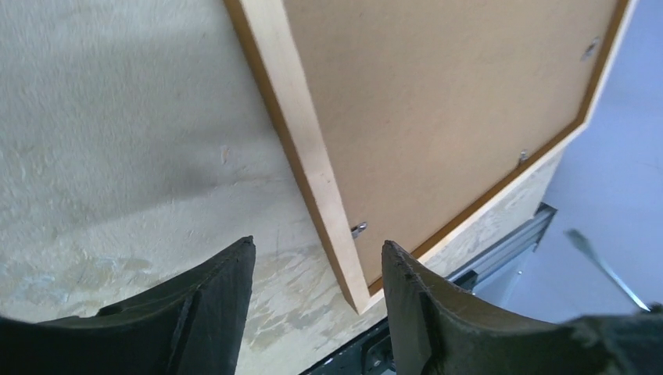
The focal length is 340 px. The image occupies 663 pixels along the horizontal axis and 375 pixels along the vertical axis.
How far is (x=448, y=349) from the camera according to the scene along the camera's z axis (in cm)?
6.4

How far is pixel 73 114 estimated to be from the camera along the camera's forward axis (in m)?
0.12

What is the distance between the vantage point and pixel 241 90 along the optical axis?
0.481ft

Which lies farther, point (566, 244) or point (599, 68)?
point (566, 244)

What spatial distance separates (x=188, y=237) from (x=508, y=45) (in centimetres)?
23.7

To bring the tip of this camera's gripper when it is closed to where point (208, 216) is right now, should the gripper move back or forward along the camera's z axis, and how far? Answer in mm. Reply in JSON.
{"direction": "forward", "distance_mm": 22}

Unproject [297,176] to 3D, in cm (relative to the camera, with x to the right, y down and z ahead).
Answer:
(-2.2, -0.8, 18.5)

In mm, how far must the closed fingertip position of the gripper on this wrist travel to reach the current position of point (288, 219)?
61

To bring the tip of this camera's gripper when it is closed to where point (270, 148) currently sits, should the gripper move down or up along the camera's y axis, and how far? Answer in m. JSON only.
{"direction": "up", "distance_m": 0.046}

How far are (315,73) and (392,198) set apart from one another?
11.5 centimetres

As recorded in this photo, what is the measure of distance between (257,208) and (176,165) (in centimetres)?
5.2

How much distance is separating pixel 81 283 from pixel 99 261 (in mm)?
13

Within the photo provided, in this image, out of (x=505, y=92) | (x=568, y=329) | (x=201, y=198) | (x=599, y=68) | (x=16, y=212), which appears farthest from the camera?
(x=599, y=68)

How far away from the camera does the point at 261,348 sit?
0.26 metres

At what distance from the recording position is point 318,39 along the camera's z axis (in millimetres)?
146

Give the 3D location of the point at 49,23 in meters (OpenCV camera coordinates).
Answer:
(-0.088, -0.051, 0.102)

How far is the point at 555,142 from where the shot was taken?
1.216 ft

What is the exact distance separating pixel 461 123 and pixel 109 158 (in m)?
0.22

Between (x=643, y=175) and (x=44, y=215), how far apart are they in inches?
23.59

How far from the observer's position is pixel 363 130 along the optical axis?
0.625 feet

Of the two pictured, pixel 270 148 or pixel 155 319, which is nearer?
pixel 155 319

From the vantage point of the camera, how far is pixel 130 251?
6.12 inches

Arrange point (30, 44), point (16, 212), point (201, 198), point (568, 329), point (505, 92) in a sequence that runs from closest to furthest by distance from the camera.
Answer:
point (568, 329)
point (30, 44)
point (16, 212)
point (201, 198)
point (505, 92)

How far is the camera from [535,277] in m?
0.62

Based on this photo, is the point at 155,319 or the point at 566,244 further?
the point at 566,244

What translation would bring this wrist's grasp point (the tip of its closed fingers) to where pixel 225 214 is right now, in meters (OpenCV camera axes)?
(-0.050, -0.012, 0.028)

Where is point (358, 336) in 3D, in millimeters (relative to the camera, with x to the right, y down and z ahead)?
(23, 157, 360)
